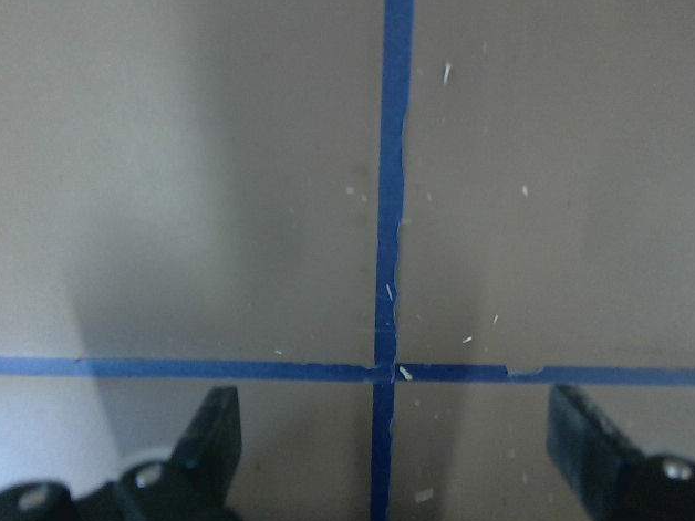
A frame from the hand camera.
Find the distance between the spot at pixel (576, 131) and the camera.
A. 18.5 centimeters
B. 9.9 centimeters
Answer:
A
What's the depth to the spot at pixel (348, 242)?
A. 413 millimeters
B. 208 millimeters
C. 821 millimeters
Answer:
B
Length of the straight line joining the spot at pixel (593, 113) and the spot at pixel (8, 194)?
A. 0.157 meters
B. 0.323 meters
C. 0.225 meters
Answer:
C
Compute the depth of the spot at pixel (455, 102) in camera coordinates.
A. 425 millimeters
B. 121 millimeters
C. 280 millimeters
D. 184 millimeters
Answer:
D
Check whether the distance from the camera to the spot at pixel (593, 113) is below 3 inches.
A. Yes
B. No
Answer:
B
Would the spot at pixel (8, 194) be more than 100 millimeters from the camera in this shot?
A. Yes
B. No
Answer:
A
